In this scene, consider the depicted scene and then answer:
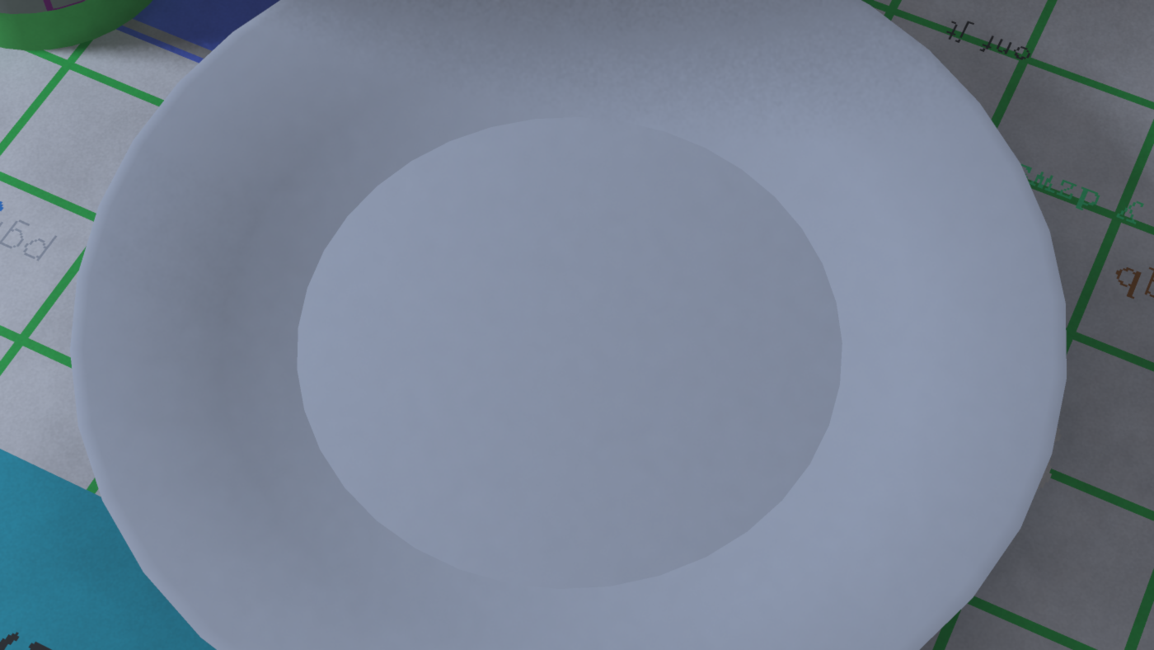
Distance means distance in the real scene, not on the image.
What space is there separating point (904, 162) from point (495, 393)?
11.6cm

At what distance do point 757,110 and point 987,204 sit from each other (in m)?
0.065

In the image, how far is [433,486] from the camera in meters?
0.427

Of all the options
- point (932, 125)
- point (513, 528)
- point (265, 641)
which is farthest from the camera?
point (932, 125)

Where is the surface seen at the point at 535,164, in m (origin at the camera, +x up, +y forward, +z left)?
(0.041, 0.473, 0.011)

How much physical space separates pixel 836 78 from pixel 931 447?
103mm

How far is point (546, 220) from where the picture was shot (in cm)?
46.4

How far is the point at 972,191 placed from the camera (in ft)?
1.472

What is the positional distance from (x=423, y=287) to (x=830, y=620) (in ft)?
0.426

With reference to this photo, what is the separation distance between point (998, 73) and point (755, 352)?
0.111m

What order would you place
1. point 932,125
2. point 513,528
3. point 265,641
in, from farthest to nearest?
point 932,125 → point 513,528 → point 265,641

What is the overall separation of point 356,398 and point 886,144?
14.4 cm

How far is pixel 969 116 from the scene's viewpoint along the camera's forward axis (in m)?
0.455

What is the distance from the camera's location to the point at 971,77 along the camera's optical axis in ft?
1.614

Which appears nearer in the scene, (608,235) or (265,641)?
(265,641)

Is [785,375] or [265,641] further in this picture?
[785,375]

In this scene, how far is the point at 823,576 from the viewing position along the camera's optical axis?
1.333ft

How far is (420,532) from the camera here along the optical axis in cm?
42.1

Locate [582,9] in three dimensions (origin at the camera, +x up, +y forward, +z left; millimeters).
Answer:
(82, 485, -1)

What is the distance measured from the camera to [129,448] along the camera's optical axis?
0.412 meters

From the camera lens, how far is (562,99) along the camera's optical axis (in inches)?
18.95

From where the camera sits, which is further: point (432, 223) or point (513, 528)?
point (432, 223)

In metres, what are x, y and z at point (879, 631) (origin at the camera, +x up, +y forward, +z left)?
(-0.064, 0.389, -0.063)
